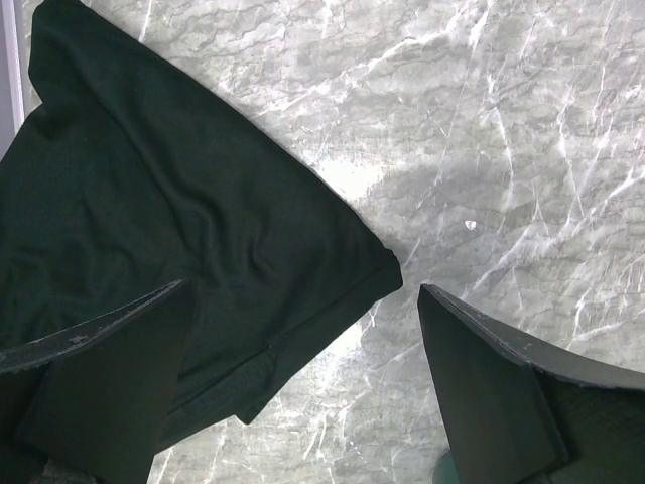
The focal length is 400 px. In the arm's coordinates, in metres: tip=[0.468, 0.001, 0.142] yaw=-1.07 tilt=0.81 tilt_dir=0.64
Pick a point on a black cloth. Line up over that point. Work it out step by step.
Black cloth: at (139, 186)
Where the gripper would land: (336, 259)
Gap right in the image ≈ -0.134 m
Gap up in the image ≈ 0.047 m
Image right, in the arm's axes = (cos(yaw), sin(yaw)) = (cos(-1.07), sin(-1.07)) = (0.480, -0.877)
Image up, in the arm's axes = (-sin(yaw), cos(yaw)) = (0.877, 0.480)
Move = gap right × image right + gap up × image up = -0.134 × (0.480, -0.877) + 0.047 × (0.877, 0.480) = (-0.023, 0.140) m
Goal = tip + move = (0.468, 0.001) + (-0.023, 0.140) = (0.445, 0.141) m
Distance to move = √((-0.023)² + 0.140²) = 0.142 m
Lined up to begin with (within 0.02 m)? 0.142 ≥ 0.02, so no
